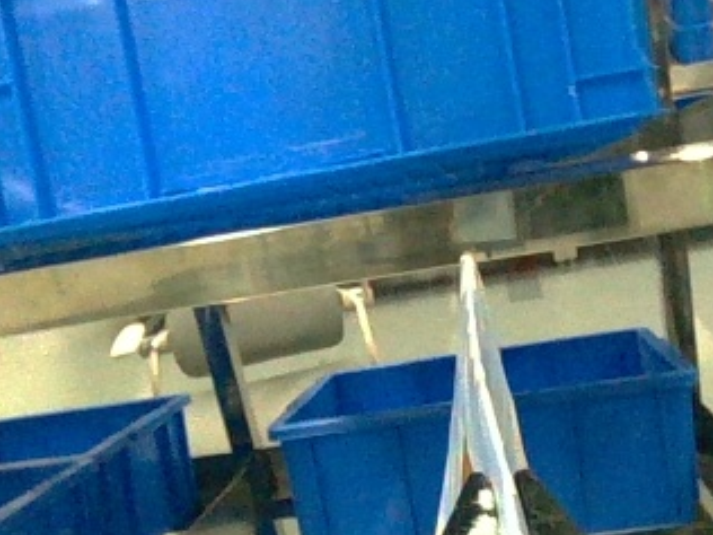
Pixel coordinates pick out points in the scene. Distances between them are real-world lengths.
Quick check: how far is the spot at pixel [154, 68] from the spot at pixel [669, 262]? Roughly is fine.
Approximately 87 centimetres.
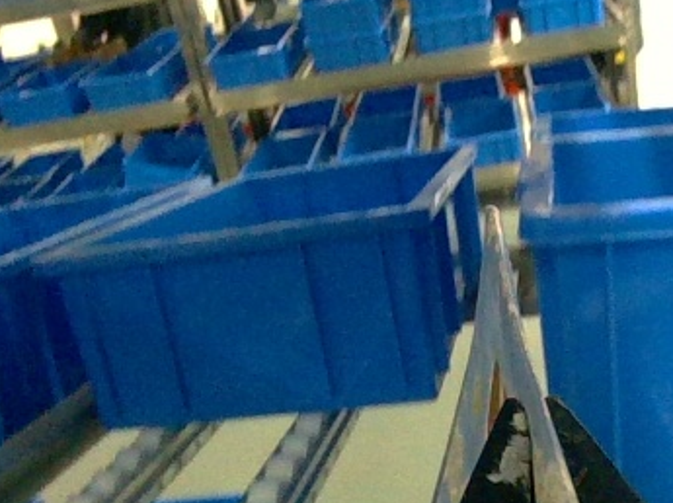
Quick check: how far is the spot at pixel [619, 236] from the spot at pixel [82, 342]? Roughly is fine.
Approximately 52 centimetres.
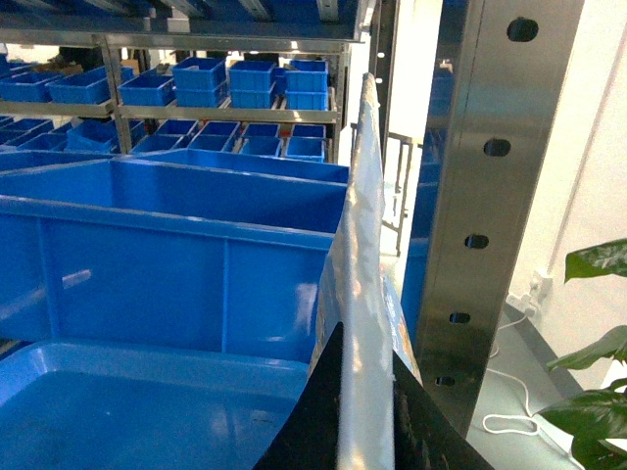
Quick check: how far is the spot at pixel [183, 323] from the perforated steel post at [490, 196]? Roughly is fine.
Approximately 34 centimetres.
